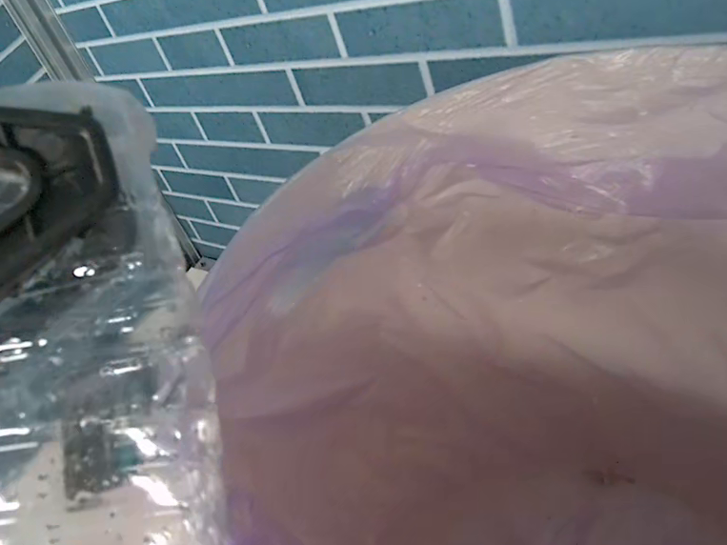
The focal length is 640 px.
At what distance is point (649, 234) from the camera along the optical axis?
35.7 cm

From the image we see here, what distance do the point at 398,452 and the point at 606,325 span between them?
138 mm

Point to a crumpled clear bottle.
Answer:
(90,479)

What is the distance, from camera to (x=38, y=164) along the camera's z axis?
100 millimetres

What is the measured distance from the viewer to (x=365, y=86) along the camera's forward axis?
0.520m

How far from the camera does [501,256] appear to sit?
40.1cm

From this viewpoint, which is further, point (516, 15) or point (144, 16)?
point (144, 16)

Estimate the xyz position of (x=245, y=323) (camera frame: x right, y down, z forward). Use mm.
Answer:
(-55, 23, 294)

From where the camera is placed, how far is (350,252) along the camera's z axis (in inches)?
14.05

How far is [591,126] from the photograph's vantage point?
0.340m

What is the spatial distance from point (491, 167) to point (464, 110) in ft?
0.108

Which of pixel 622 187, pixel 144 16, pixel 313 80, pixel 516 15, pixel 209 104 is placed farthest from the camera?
pixel 209 104

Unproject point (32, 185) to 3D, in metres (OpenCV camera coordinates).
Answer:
(-0.055, -0.014, 0.099)

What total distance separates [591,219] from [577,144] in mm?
41

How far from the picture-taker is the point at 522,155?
0.357 meters

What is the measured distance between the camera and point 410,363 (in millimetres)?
421

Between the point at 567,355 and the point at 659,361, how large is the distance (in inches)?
1.84

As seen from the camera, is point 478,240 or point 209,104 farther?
point 209,104
